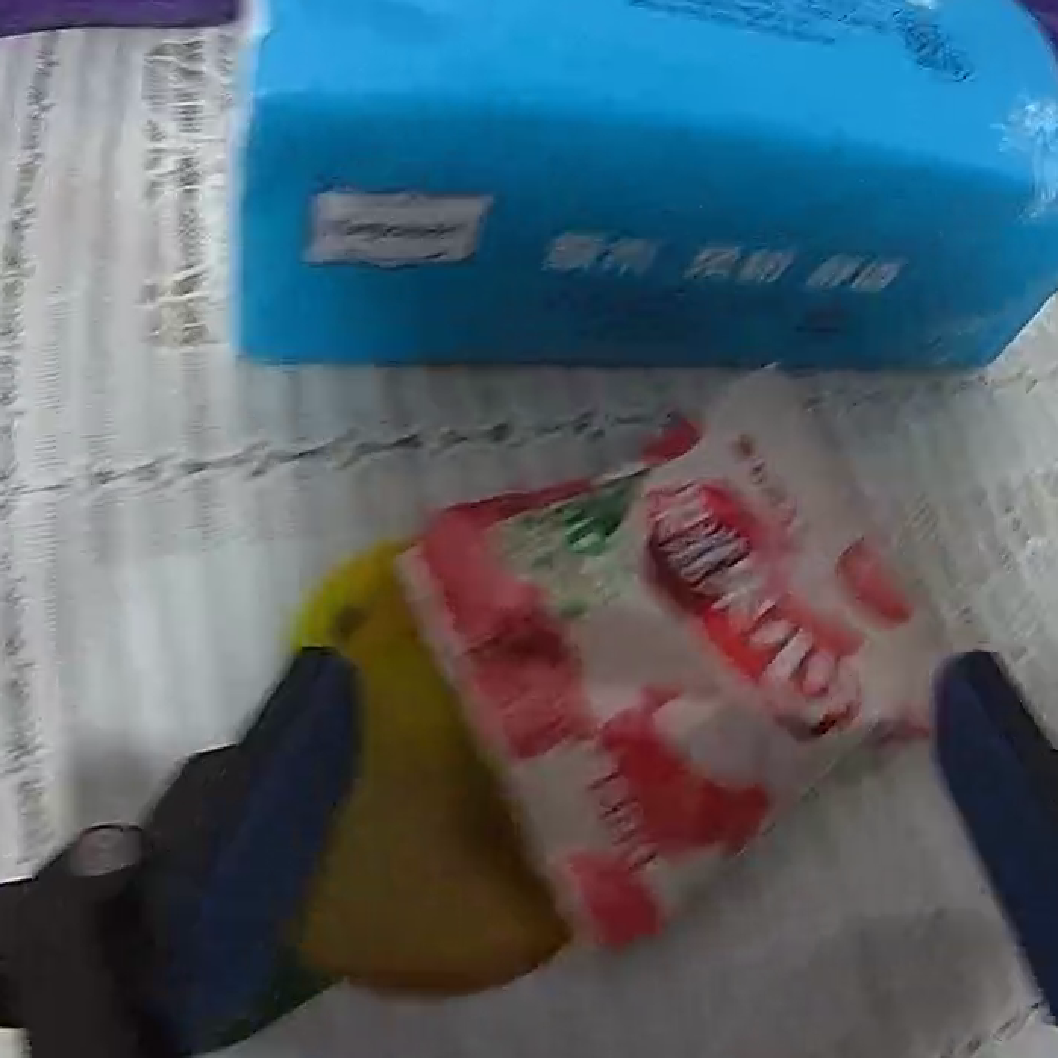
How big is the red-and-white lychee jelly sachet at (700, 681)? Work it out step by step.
Actual size ≈ 5.4 cm
Endpoints: (591, 482), (773, 814)
Size in pixels = √((773 − 591)² + (814 − 482)²) = 379 px
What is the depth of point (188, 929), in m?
0.062
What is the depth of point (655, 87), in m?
0.116
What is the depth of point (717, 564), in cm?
12.9
